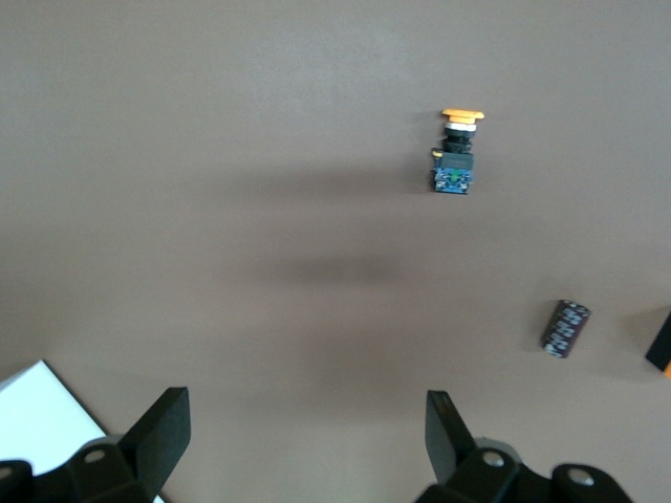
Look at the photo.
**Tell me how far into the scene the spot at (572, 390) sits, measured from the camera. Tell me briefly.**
0.507 m or so.

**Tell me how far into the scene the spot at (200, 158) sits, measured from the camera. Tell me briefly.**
0.426 m or so.

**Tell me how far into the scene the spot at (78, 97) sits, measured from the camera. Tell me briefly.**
0.410 m or so.

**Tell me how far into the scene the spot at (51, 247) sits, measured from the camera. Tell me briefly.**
0.461 m or so.

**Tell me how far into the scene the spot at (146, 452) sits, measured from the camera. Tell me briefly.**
0.116 m or so.

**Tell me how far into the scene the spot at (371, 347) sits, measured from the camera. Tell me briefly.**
0.493 m or so.

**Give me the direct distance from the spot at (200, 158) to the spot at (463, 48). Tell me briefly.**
Somewhere around 0.286 m.

